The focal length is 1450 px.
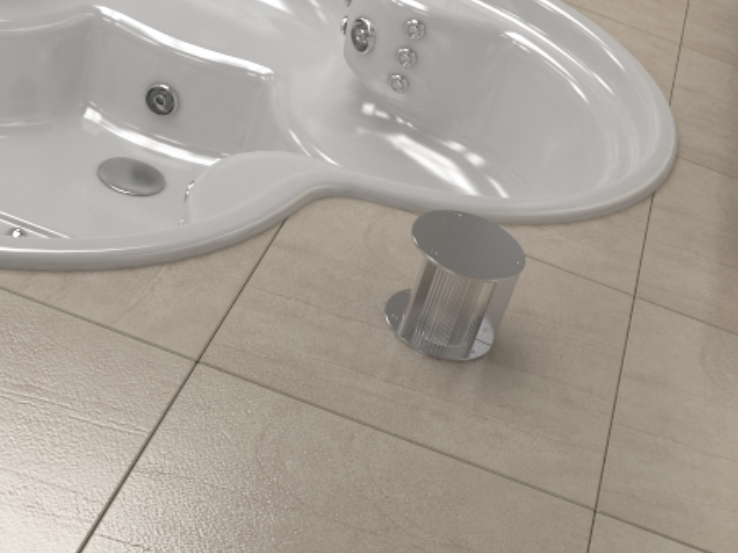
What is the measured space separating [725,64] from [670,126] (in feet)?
1.43

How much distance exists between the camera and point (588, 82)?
2.79 metres

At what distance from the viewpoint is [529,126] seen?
2902mm

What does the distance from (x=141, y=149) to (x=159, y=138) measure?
0.16 ft

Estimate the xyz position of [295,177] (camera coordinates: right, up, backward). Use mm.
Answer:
(-103, 138, -2073)

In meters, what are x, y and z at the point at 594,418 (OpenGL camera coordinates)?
(0.29, -0.18, -1.83)

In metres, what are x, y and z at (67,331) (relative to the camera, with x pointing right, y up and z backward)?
(-0.35, -0.06, -1.69)

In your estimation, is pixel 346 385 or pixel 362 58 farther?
pixel 362 58

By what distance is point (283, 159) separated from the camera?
7.36 feet

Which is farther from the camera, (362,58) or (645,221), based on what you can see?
(362,58)

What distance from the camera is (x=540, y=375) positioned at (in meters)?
1.87

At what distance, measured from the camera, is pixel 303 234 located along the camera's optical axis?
2.00m

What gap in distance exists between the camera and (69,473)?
1.50m

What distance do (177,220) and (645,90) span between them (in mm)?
1039

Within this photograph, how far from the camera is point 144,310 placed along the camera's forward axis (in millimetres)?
1764

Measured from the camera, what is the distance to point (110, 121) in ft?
11.0

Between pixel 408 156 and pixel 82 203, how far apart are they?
2.25 feet

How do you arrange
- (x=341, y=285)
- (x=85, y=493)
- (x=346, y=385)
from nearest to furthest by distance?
(x=85, y=493)
(x=346, y=385)
(x=341, y=285)

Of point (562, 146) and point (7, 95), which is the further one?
point (7, 95)

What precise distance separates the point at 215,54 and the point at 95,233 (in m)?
0.52

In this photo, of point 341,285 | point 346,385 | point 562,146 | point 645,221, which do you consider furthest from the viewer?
point 562,146

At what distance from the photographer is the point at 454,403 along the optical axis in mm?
1775

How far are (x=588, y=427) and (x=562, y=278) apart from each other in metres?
0.33
